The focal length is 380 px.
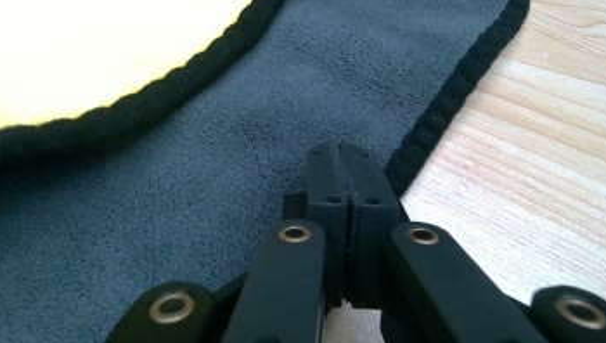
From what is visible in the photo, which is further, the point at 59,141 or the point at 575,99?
the point at 575,99

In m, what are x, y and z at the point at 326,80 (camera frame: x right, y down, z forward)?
(0.008, -0.031, 0.126)

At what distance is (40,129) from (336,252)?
89 millimetres

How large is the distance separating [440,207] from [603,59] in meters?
0.103

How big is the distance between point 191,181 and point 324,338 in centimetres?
5.3

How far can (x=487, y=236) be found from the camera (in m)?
0.111

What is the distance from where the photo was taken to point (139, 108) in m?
0.112

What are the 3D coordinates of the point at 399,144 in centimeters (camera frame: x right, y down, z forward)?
(2.8, -0.8, 10.9)

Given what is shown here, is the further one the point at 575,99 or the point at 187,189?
the point at 575,99

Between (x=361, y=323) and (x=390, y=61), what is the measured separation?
87mm

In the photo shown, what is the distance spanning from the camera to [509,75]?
14.2 cm

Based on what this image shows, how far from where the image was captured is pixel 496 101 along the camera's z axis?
0.136 meters

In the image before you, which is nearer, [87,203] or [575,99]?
[87,203]

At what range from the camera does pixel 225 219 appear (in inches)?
3.74

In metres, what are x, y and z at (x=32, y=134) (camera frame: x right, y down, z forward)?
(-0.074, -0.010, 0.103)

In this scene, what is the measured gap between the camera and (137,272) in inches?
3.46

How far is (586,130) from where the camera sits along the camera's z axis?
13.2cm

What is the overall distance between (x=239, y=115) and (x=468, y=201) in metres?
0.075

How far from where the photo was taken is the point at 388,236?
7.1cm

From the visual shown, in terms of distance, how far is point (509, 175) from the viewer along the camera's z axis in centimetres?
12.1
